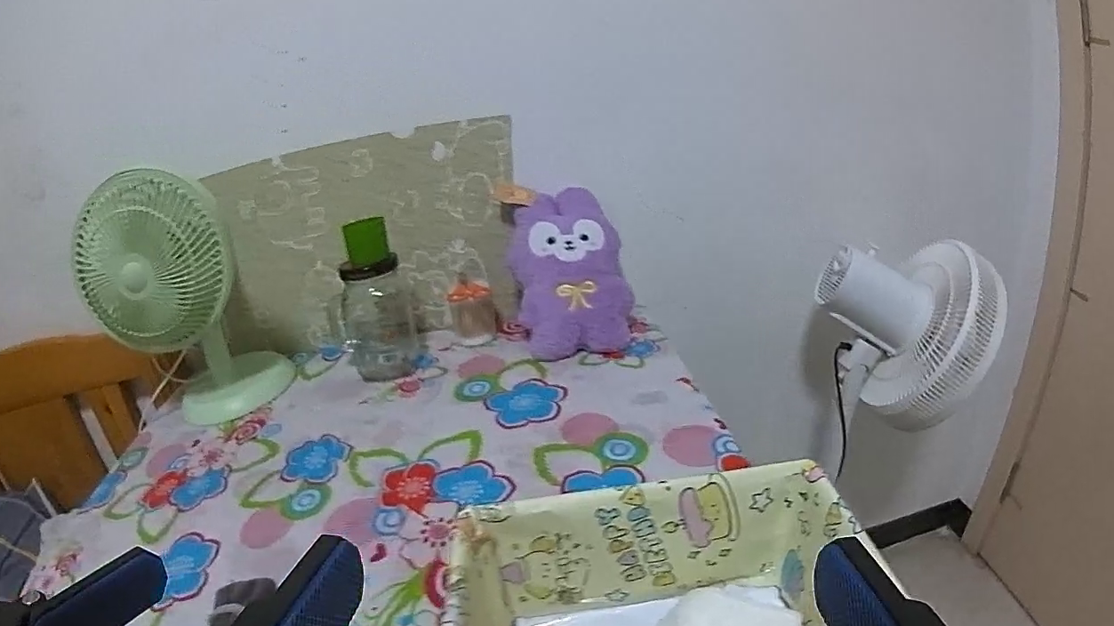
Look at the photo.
Please work out how wide the purple plush is. In m, please.

0.122 m

Now determine: the white fan seen at column 929, row 319 or the yellow cartoon-print box, which is farther from the camera?

the white fan

Measure the straight-line distance from the yellow cartoon-print box seen at column 653, row 540 to the green fan seen at column 154, row 267. In m, please.

0.549 m

Which is more close to camera, the purple plush or the green fan seen at column 154, row 267?

the green fan

The white fan seen at column 929, row 319 to the purple plush seen at column 564, row 255, how far in m?

0.501 m

